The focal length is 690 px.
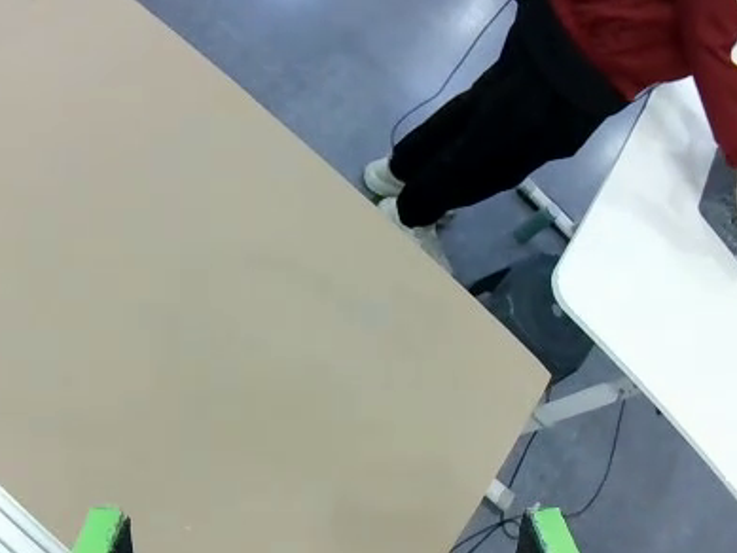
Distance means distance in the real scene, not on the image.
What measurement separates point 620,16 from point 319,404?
88.1 cm

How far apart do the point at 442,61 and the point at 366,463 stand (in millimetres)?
1999

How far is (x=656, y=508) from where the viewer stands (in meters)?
2.12

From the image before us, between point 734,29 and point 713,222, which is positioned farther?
point 713,222

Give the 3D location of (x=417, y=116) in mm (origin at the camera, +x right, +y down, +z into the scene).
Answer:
(173, -549, 2314)

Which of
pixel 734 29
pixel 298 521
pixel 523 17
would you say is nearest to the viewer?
pixel 298 521

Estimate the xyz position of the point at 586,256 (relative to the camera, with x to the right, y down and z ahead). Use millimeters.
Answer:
(367, -38, 1119)

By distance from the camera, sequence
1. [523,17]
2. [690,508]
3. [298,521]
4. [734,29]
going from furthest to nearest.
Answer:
[690,508]
[523,17]
[734,29]
[298,521]

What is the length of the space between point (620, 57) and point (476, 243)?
1048 mm

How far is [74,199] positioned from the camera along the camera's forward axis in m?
0.78

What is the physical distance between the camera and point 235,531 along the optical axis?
2.325ft

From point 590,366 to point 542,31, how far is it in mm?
1241

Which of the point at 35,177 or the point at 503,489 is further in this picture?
the point at 503,489

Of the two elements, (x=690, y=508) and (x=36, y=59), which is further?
(x=690, y=508)

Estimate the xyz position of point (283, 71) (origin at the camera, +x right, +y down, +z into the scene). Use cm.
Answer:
(-26.6, -67.1, 215.5)

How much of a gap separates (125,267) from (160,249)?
0.05m

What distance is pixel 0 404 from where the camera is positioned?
2.141 ft

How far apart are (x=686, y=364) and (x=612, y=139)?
183.8cm

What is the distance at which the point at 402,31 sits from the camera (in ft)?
8.11

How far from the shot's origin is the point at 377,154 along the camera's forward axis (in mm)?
2173

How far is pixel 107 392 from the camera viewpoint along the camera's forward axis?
2.323ft

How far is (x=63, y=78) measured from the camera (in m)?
0.83

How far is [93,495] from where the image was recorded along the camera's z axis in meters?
0.66
